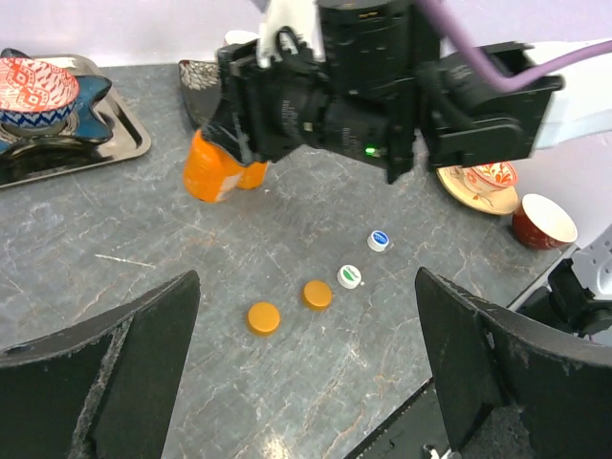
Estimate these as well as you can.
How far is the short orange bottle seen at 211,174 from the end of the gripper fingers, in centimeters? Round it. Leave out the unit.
29
